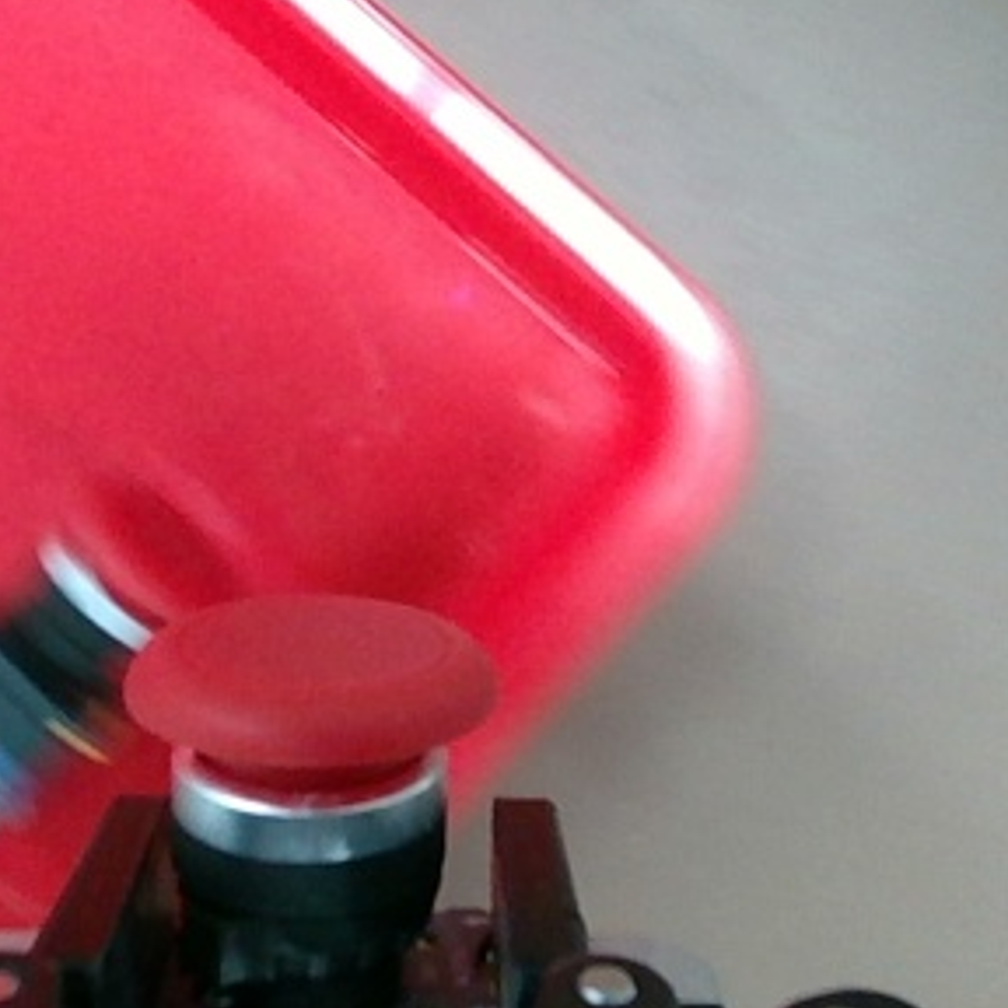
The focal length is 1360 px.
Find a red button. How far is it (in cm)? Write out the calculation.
Position in the image: (281, 687)
Opposite edges: (127, 689), (495, 689)
Size in pixels = 495 - 127 = 368 px
Actual size ≈ 3.9 cm
Depth = focal length * actual size / size in pixels = 1360 * 3.9 / 368 = 14.4 cm
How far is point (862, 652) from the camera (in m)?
0.299
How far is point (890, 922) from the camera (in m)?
0.304
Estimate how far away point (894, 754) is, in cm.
30.1
